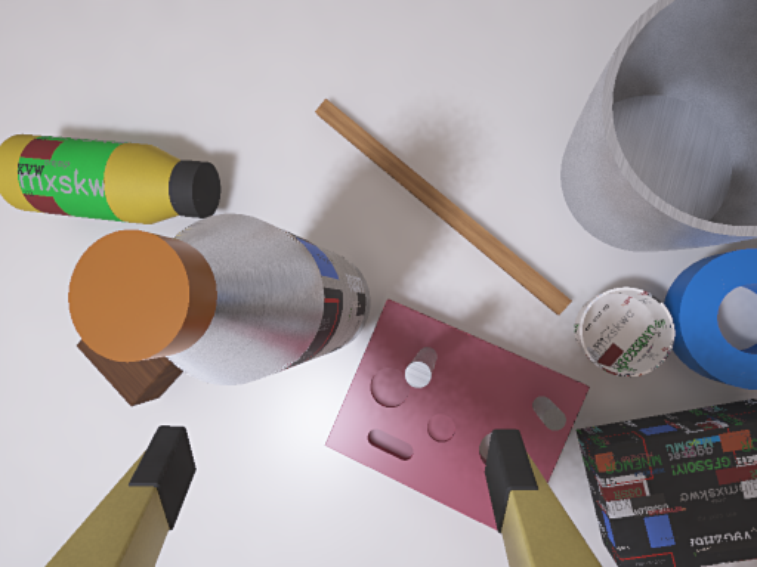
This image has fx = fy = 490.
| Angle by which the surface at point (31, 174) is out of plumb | 78 deg |
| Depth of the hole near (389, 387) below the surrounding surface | 4 millimeters |
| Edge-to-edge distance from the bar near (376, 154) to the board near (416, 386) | 27 millimeters |
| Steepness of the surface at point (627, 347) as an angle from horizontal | 0 deg |
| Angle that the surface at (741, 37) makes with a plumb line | 2 deg |
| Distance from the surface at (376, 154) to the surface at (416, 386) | 137 millimeters |
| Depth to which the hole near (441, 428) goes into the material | 3 millimeters |
